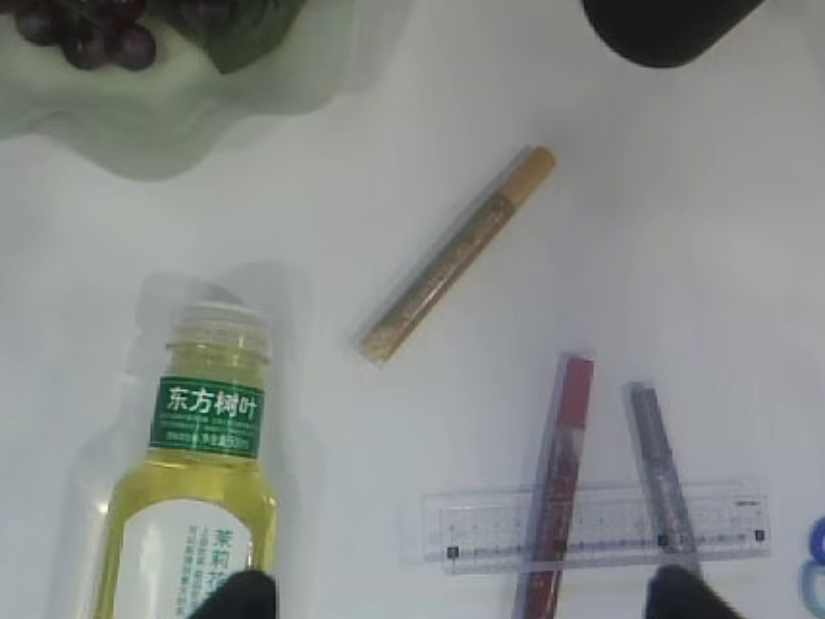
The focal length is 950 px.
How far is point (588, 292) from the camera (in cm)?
45.2
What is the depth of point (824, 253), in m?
0.49
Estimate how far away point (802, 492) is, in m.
0.47
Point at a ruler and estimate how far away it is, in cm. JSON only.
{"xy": [475, 533], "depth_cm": 42.5}
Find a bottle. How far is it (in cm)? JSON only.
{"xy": [193, 511], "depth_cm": 33.8}
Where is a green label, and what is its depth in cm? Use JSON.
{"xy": [214, 417], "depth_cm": 35.3}
